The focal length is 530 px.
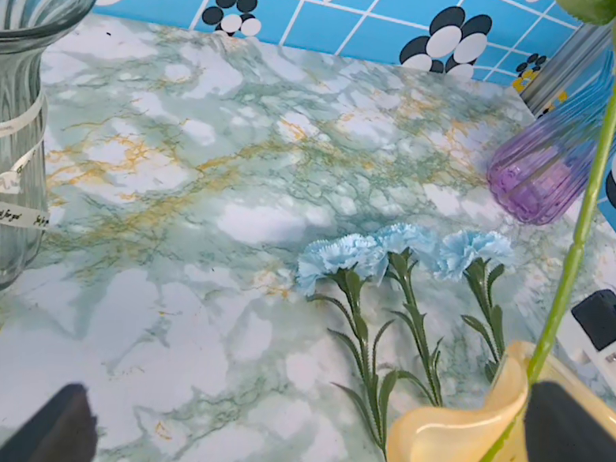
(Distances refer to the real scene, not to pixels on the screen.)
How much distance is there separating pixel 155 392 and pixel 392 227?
228mm

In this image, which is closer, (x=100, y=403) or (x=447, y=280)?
(x=100, y=403)

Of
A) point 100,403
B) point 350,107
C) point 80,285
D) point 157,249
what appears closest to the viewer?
point 100,403

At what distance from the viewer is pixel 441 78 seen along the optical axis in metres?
0.807

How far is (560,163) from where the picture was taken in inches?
24.91

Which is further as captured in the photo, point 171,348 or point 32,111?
point 171,348

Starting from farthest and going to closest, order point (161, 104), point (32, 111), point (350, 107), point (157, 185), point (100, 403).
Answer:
point (350, 107) → point (161, 104) → point (157, 185) → point (100, 403) → point (32, 111)

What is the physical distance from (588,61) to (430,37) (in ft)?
0.979

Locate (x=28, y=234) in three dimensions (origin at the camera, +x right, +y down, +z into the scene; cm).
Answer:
(-16.9, 0.0, 32.5)

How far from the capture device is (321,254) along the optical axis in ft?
1.450

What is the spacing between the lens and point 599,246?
2.443 ft

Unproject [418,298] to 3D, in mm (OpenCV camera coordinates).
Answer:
(106, 54, 534)

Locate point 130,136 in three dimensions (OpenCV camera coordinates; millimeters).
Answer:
(-159, -82, 470)

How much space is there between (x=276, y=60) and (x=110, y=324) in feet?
1.219

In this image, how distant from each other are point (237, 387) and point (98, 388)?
0.095m

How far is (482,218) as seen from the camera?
65.3 centimetres

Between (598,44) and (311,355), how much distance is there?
69.3 centimetres

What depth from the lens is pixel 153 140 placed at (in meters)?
0.481

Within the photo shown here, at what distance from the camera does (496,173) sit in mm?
684

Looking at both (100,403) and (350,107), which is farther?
(350,107)

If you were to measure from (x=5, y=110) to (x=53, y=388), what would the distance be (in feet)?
0.579

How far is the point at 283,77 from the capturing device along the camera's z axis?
0.621 m

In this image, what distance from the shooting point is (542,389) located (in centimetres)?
9.9
